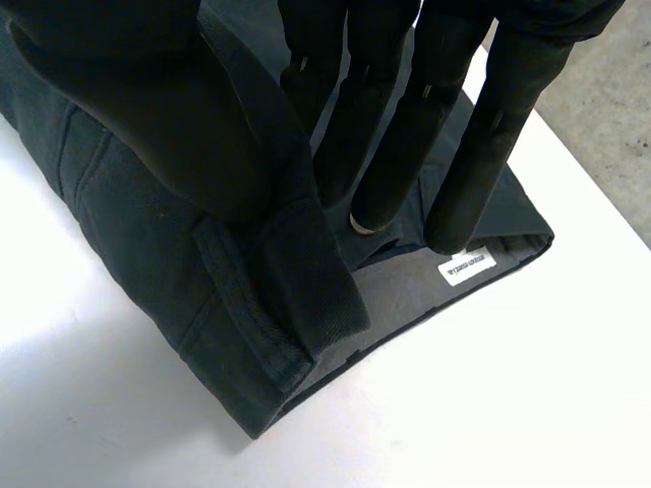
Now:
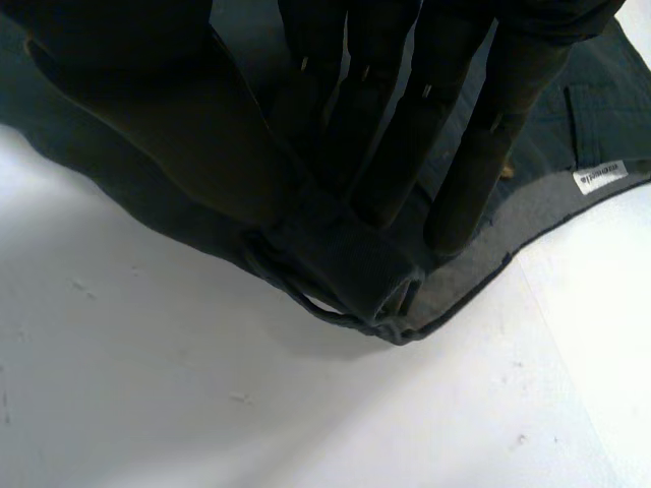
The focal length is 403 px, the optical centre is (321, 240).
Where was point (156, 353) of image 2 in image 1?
out of view
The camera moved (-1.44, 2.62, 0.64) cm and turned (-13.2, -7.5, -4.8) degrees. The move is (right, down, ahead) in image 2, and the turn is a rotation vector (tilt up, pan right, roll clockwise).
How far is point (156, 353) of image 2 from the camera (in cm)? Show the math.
Match in image 1: out of view, so can't triangulate
Depth ≈ 13.4 cm
